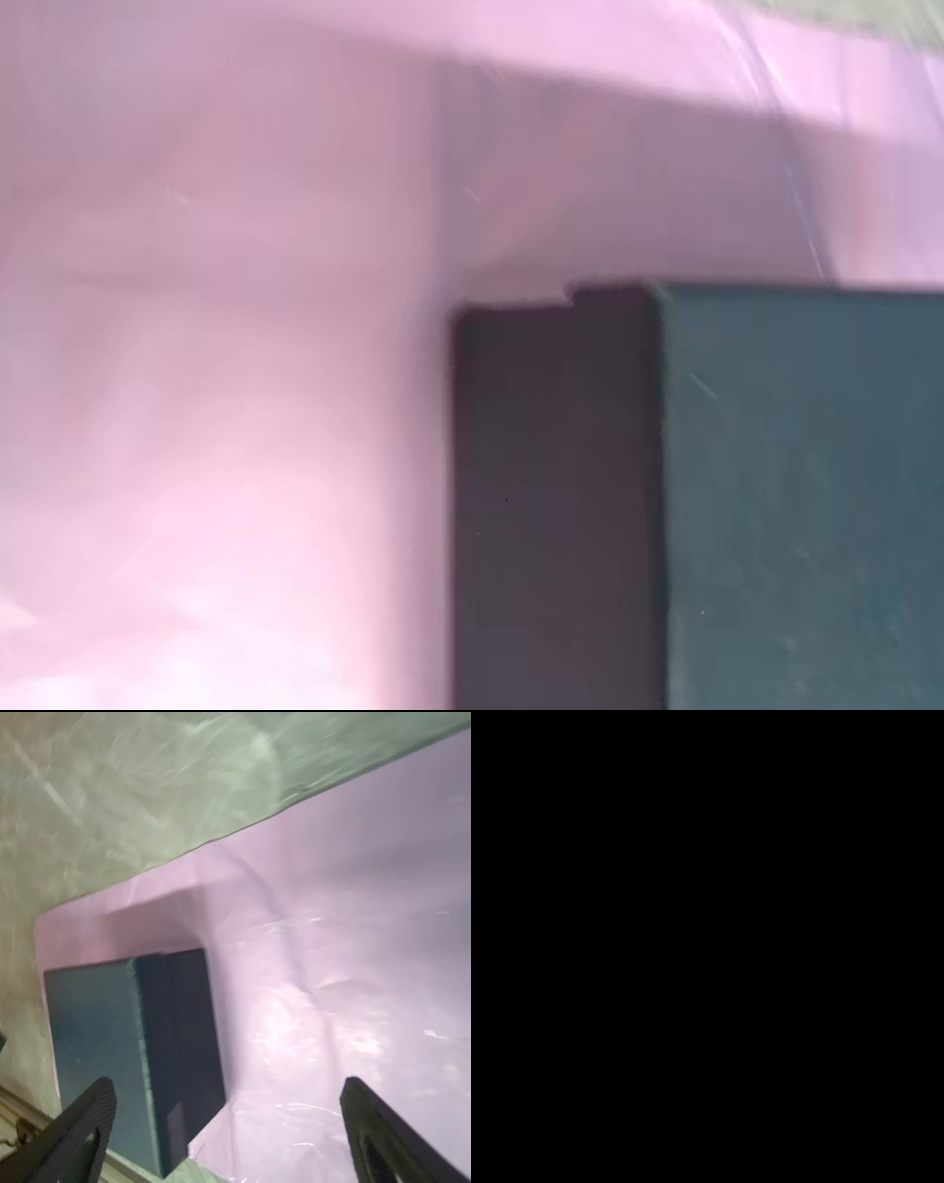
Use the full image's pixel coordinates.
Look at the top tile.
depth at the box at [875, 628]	0.17 metres
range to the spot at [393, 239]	0.21 metres
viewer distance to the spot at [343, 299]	0.21 metres
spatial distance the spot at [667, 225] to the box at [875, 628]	0.11 metres
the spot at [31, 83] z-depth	0.18 metres
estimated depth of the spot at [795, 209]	0.26 metres
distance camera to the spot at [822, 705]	0.16 metres
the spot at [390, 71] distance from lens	0.21 metres
